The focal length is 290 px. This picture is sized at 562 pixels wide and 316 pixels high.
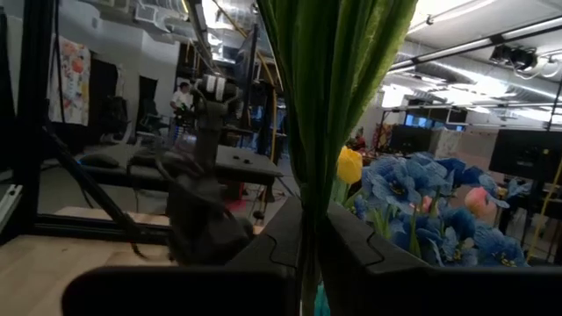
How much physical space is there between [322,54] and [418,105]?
5.541 metres

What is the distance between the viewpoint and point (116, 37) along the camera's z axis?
4.605 metres

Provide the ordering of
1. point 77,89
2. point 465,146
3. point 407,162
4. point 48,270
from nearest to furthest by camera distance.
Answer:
point 407,162 < point 48,270 < point 77,89 < point 465,146

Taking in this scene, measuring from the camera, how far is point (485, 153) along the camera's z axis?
4596 millimetres

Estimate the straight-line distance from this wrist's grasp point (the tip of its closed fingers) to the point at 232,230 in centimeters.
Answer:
28.5

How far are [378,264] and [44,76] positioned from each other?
0.736 m

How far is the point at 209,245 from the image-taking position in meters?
0.366

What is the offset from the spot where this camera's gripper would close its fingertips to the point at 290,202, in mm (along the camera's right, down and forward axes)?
(-8, -4, -11)

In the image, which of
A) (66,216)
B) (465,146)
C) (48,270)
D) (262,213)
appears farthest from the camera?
(465,146)

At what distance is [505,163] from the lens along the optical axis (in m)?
2.495

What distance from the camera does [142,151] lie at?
1.251 meters

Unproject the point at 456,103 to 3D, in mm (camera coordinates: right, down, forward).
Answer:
(2979, -962, 4891)

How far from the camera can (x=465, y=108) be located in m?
4.865

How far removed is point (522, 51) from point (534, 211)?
3210 millimetres

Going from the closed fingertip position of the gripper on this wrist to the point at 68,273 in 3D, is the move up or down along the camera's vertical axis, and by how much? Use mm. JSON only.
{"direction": "down", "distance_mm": 186}

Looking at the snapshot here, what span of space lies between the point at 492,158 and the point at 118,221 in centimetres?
308.8

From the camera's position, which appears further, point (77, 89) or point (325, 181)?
point (77, 89)

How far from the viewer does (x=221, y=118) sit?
514 mm

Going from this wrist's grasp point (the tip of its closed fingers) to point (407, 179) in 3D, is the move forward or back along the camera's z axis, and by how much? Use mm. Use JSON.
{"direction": "forward", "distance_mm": 47}

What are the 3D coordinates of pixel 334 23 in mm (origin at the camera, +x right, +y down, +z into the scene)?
(13, -36, 75)

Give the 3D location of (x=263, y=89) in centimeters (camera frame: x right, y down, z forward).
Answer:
(-9.3, -31.7, 131.6)

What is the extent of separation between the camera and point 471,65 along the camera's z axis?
4.563 m

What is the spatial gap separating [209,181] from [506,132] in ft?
9.815

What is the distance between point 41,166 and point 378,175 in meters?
0.709

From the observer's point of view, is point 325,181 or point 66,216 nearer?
point 325,181

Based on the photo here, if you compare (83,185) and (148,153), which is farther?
(148,153)

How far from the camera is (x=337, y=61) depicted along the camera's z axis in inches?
3.04
